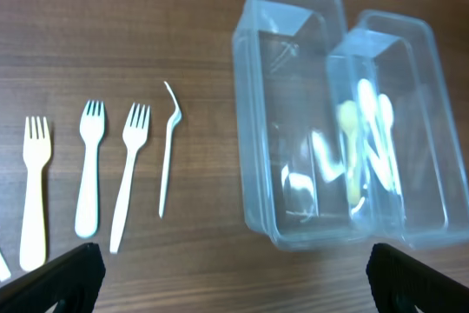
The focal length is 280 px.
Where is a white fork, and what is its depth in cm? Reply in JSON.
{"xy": [135, 130], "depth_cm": 33.7}
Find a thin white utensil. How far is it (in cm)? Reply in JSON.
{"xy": [91, 129], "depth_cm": 32.5}
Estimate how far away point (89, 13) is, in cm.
36.0
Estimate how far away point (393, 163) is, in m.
0.47
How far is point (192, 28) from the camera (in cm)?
40.3
